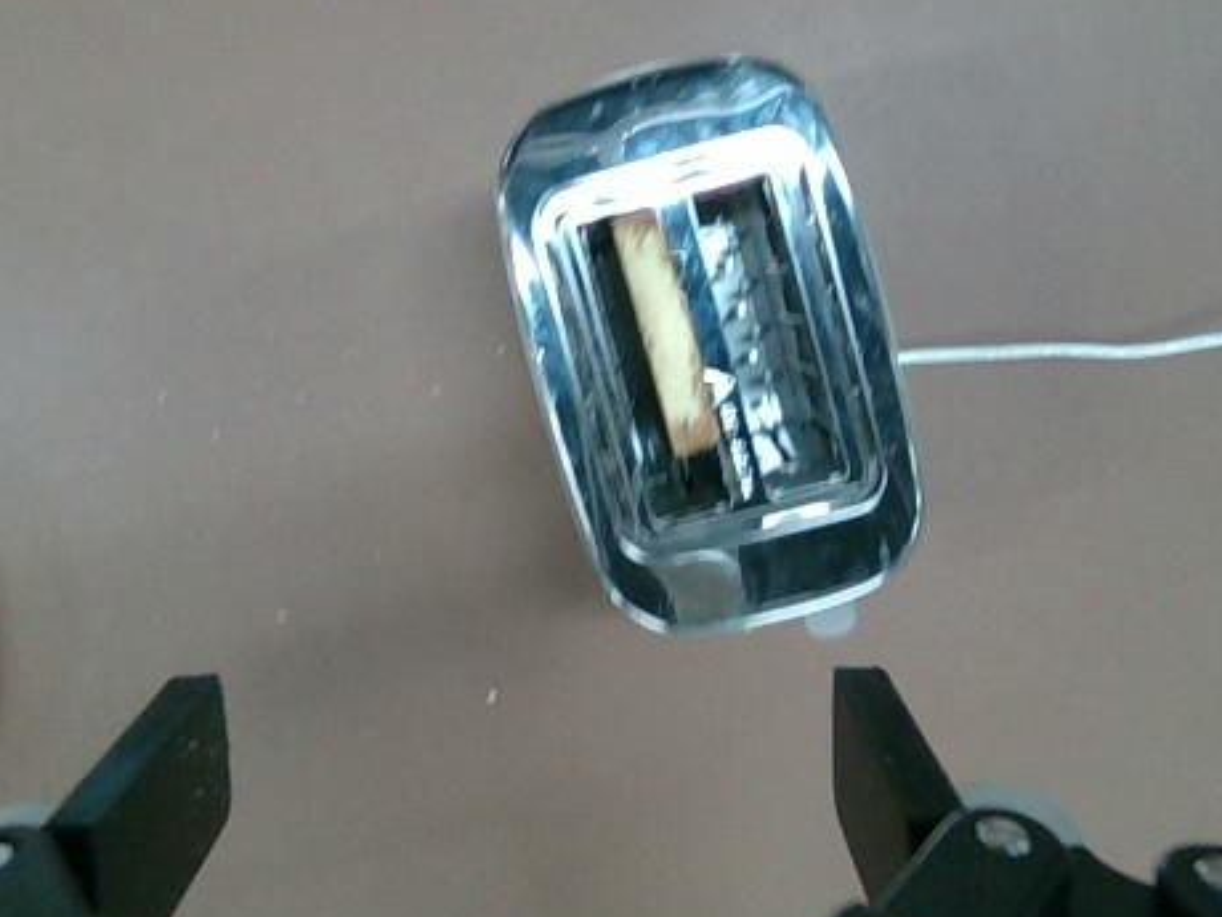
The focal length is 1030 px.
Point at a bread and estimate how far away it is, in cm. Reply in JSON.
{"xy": [660, 341], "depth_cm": 45.3}
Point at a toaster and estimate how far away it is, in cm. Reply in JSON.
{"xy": [713, 376], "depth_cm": 45.2}
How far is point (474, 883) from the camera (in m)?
0.65
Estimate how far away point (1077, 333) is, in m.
0.61
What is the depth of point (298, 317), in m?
0.64
